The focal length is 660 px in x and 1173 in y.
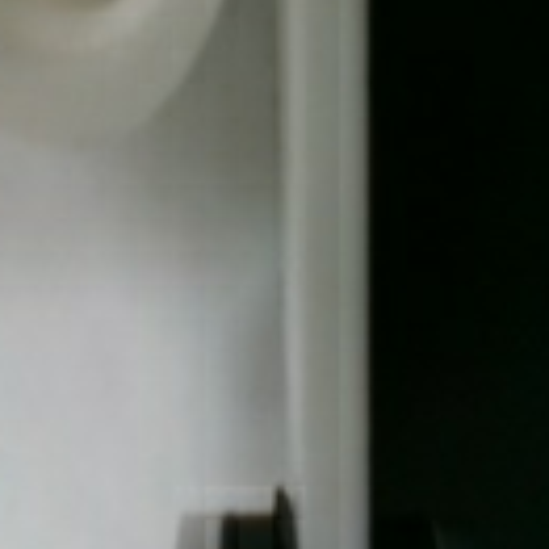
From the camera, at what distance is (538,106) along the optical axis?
94 mm

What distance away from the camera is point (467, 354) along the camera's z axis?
0.101 metres

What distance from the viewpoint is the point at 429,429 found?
0.103m

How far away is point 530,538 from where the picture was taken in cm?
10.8

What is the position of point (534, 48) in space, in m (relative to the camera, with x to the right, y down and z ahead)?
(0.037, -0.018, 0.093)

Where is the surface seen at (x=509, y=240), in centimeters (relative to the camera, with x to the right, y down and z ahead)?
(3.5, -0.3, 9.8)

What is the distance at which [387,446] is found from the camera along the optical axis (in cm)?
10.3

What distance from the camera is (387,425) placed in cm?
10.2

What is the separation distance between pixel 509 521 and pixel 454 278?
2.6cm

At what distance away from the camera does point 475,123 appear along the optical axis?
0.094m

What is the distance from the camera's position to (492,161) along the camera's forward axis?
95mm

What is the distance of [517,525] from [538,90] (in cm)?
4.0

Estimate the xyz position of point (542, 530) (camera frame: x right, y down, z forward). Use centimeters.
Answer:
(4.3, 2.3, 10.8)

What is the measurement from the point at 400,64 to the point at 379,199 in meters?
0.011

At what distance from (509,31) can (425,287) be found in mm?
24

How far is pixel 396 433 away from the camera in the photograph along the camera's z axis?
0.103m
